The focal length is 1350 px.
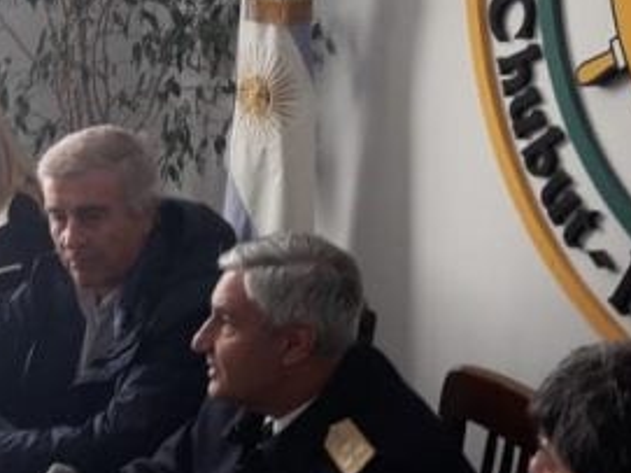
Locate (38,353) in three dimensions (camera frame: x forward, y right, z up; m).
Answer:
(2.48, -0.52, -0.22)

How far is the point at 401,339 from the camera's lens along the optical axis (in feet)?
10.6

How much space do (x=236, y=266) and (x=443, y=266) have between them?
1.17 meters

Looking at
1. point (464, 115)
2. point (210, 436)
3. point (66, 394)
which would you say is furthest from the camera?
point (464, 115)

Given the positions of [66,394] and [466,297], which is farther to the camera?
[466,297]

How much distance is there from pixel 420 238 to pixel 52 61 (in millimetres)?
1345

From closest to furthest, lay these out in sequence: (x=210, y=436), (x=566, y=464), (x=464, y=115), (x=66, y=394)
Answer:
(x=566, y=464) < (x=210, y=436) < (x=66, y=394) < (x=464, y=115)

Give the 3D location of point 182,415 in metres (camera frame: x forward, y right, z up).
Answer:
(2.19, -0.22, -0.29)

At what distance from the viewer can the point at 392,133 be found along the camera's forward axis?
3.18 metres

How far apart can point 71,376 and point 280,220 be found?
0.90m

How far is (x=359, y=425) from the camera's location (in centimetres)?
177

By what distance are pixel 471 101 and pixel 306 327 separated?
1.17m

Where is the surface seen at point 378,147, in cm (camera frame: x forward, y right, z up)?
(324, 15, 21)

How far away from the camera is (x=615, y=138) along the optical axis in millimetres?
2475

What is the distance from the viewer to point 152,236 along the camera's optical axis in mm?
2339

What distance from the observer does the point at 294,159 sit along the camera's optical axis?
129 inches

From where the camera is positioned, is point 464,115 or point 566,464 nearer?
point 566,464

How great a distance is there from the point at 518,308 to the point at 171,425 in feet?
3.03

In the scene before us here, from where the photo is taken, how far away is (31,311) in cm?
250

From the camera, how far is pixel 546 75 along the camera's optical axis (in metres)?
2.61

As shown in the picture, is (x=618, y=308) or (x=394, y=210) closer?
(x=618, y=308)

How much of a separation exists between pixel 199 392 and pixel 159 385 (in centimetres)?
7

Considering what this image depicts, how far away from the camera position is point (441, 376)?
10.1 ft
